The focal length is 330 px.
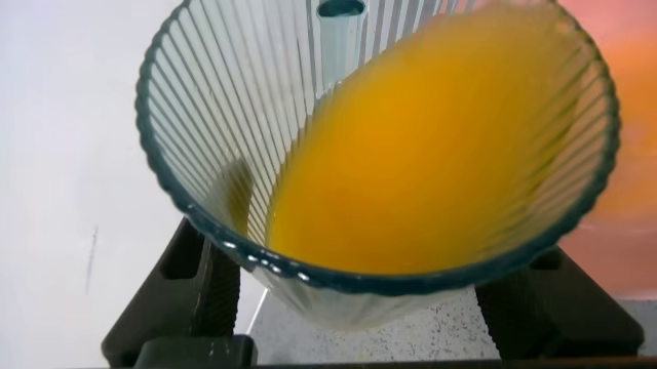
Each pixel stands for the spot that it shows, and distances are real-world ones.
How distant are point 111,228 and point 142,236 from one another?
31 mm

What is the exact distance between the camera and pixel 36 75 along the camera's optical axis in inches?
9.96

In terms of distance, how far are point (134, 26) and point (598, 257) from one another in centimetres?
32.9

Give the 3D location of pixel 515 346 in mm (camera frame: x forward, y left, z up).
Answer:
(80, -47, -40)

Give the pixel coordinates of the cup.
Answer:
(231,122)

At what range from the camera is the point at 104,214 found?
329 millimetres

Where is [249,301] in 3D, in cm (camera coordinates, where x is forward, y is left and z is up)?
(48.5, 10.6, -17.4)

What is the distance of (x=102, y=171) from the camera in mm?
307

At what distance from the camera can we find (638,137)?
0.152 meters

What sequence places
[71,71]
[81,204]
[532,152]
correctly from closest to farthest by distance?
[532,152]
[71,71]
[81,204]

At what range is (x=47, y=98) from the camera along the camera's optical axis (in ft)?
0.864

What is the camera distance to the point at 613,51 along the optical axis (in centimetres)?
15.4

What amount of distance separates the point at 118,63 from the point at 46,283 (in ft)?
0.797

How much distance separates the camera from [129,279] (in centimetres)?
38.0

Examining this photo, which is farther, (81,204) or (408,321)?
(81,204)

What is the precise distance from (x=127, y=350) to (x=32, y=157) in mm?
306

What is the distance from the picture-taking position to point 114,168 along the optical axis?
1.015ft

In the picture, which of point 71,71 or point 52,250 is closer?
point 71,71
